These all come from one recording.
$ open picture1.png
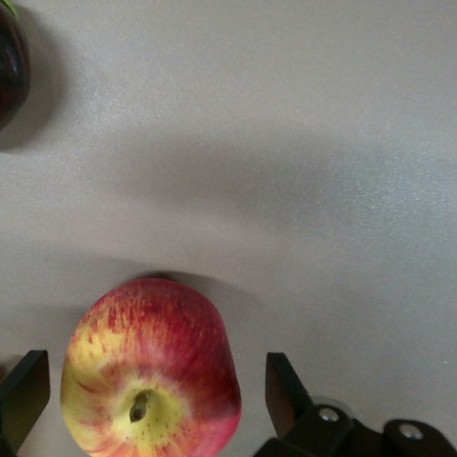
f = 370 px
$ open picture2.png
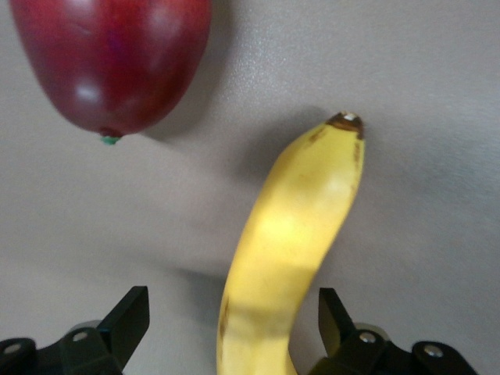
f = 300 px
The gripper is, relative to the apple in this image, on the right.
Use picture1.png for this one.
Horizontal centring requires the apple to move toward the right.
